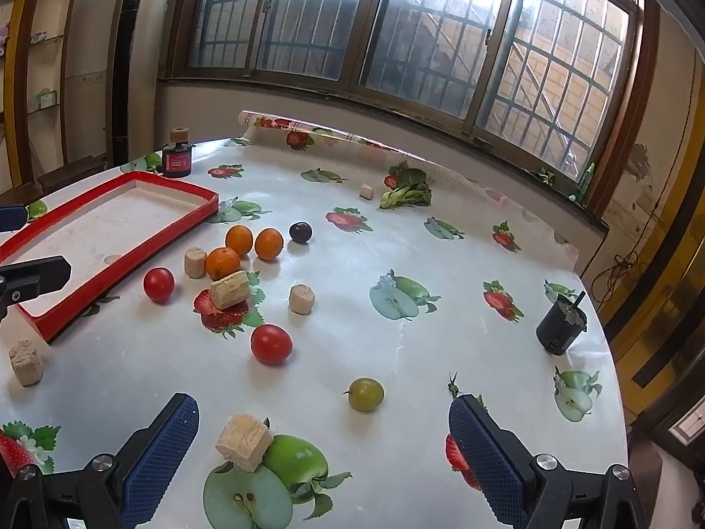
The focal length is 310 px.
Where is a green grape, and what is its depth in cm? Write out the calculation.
Position in the image: (366, 393)
Edges: (349, 385), (380, 404)
Size in the image = √((380 - 349)² + (404 - 385)²) = 36 px
Physical size ≈ 2.9 cm
Depth = focal length · physical size / size in the image = 310 · 2.9 / 36 = 25.0 cm
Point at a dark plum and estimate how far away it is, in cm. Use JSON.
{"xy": [301, 231], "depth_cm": 38.0}
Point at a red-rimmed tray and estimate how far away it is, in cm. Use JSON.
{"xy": [60, 323], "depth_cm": 20.9}
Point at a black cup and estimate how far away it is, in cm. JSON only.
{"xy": [560, 323], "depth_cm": 32.0}
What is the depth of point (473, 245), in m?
0.52
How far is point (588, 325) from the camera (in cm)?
37.9
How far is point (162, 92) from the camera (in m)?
1.60
